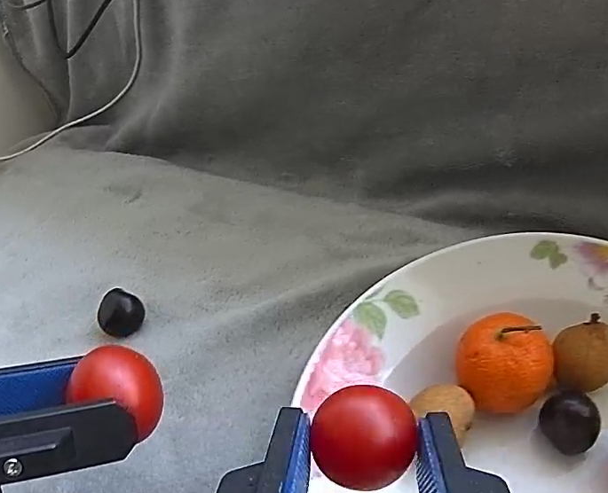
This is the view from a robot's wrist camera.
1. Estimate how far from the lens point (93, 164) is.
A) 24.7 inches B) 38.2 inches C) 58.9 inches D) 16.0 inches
D
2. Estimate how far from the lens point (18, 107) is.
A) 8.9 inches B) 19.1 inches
B
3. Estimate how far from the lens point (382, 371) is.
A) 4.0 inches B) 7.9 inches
B
